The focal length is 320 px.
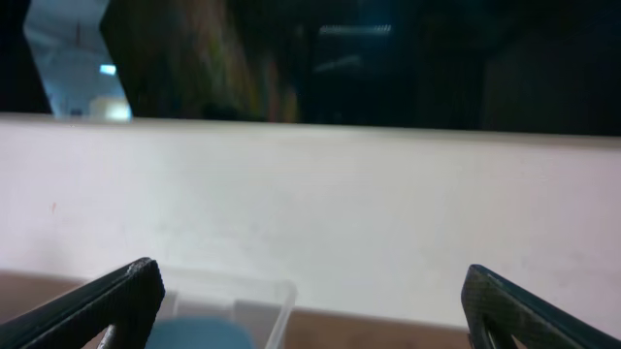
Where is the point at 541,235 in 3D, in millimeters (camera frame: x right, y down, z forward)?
(437, 116, 581)

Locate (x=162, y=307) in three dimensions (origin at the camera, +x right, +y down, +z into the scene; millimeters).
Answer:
(-218, 202, 469)

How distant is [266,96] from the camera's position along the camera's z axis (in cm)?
65.2

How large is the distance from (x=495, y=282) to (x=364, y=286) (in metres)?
0.60

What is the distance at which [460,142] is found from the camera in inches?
23.33

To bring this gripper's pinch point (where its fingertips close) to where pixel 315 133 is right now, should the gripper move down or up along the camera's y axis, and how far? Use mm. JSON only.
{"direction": "up", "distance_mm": 115}

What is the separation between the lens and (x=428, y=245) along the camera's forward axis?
24.21 inches

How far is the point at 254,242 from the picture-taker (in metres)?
0.67

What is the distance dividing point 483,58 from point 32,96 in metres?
0.99

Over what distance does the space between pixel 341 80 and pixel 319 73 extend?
46 mm

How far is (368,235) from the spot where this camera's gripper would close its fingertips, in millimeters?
558

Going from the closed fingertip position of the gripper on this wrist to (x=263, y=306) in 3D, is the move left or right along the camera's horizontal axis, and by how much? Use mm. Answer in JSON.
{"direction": "left", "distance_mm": 63}

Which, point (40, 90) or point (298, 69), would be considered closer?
point (298, 69)

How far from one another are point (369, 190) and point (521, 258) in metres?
0.31

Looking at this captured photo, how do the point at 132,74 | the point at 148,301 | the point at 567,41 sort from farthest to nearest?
the point at 132,74 → the point at 567,41 → the point at 148,301

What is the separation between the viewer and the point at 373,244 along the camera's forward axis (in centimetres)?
63.1

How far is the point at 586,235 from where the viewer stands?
0.57 metres

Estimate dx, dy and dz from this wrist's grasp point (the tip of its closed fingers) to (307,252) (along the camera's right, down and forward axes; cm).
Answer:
(-0.1, 13.0, 55.9)

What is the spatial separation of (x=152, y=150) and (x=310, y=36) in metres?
0.42

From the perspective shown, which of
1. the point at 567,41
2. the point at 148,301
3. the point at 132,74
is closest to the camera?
the point at 148,301

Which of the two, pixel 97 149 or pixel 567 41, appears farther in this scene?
pixel 97 149

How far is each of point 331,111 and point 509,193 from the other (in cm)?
37.3

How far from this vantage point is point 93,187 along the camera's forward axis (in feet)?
2.38

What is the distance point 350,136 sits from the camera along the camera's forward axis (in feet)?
2.04

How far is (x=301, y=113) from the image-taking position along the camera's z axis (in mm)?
647

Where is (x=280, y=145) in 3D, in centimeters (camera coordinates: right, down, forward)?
(-5.5, -5.6, 64.5)

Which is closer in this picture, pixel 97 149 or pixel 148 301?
pixel 148 301
